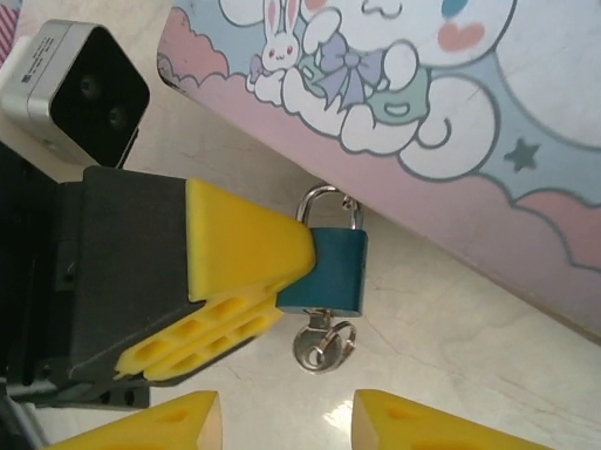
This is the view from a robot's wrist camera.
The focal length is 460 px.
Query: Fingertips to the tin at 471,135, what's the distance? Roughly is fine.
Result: 0.07 metres in a straight line.
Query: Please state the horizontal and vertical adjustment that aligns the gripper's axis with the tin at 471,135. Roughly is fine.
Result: Move 0.04 metres to the right and 0.05 metres up.
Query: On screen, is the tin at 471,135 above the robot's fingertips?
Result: Yes.
